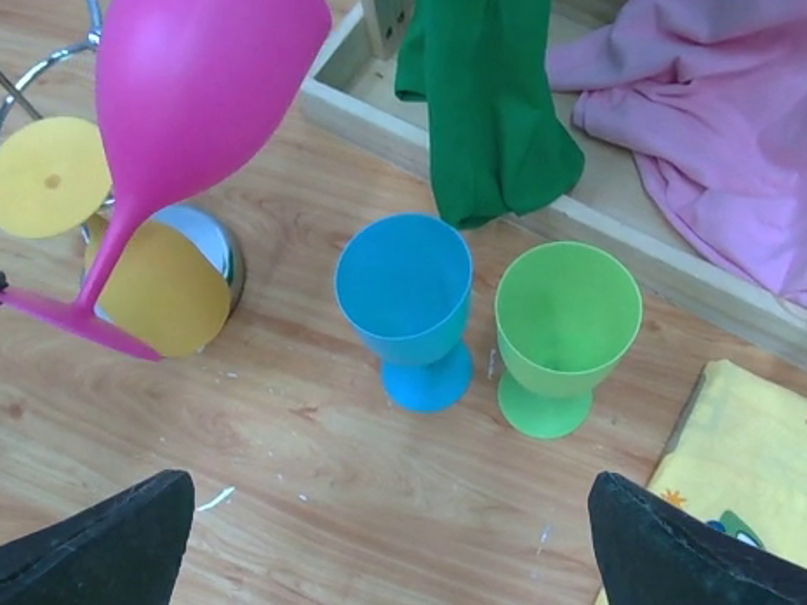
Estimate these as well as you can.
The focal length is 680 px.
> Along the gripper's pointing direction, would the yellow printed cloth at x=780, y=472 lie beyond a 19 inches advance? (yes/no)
No.
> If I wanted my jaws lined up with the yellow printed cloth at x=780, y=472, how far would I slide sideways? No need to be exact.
0.27 metres right.
